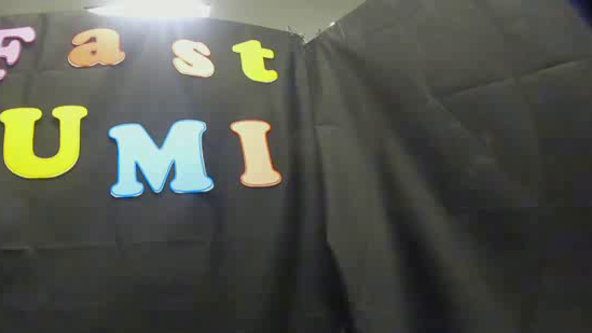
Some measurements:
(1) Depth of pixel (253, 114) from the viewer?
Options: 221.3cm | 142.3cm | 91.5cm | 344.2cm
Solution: 142.3cm
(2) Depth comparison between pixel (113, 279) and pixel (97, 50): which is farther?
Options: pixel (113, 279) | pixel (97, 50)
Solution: pixel (97, 50)
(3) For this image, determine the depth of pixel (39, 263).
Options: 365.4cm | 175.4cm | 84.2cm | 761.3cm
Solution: 84.2cm
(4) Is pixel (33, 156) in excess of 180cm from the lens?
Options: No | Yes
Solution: No
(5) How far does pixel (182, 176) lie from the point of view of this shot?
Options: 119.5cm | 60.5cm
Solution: 119.5cm
